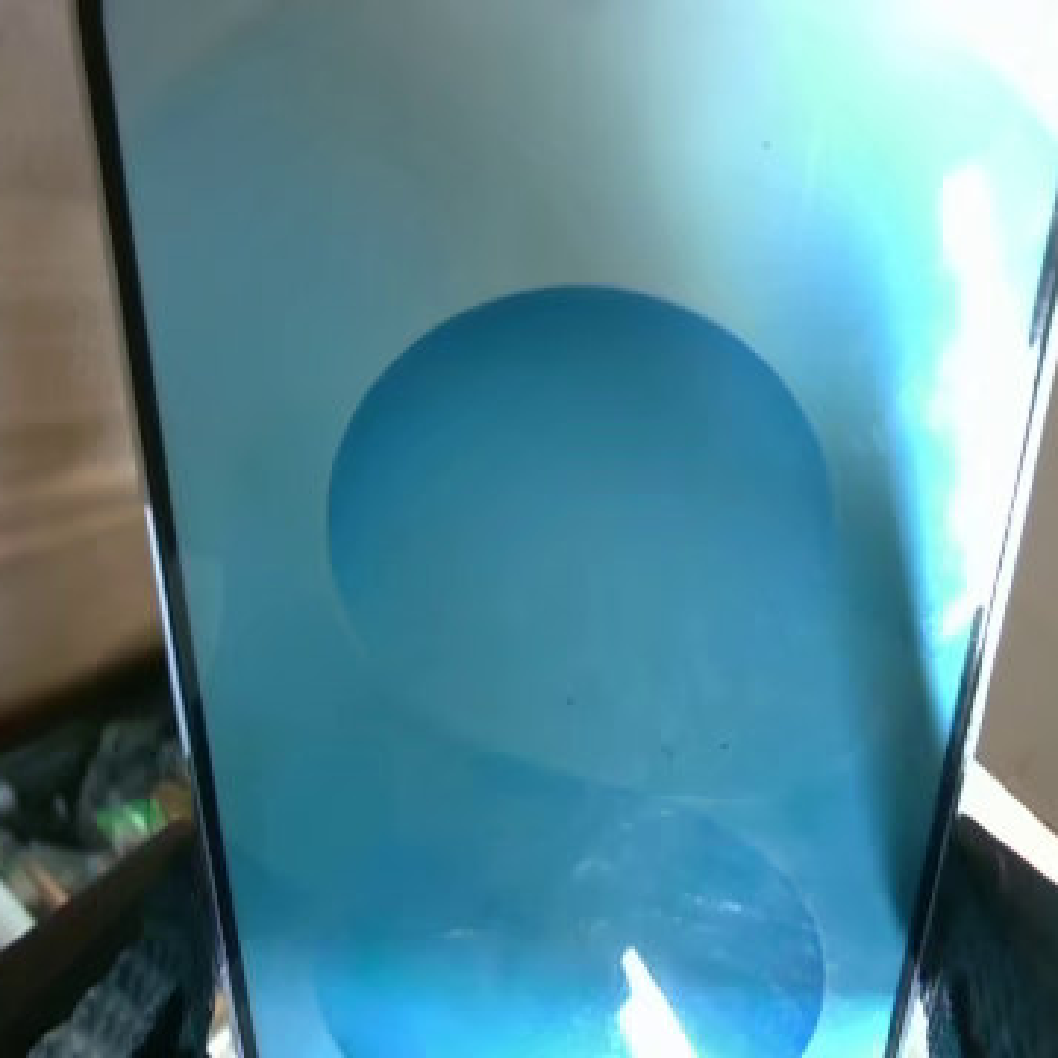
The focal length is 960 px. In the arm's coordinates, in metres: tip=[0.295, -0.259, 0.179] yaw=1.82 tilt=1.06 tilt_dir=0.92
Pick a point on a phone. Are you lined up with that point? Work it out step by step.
Phone: pixel (598, 265)
Where the gripper would land, going straight down: (560, 867)
Error right in the image ≈ 0.033 m
Error up in the image ≈ 0.040 m
Image right, in the arm's axes = (cos(yaw), sin(yaw)) = (cos(1.82), sin(1.82)) = (-0.247, 0.969)
Image up, in the arm's axes = (-sin(yaw), cos(yaw)) = (-0.969, -0.247)
Move = error right · image right + error up · image up = 0.033 · (-0.247, 0.969) + 0.040 · (-0.969, -0.247) = (-0.047, 0.022) m
New position = tip + move = (0.295, -0.259) + (-0.047, 0.022) = (0.248, -0.237) m
Distance to move = √((-0.047)² + 0.022²) = 0.052 m
Lined up (within 0.02 m)? 0.052 ≥ 0.02, so no
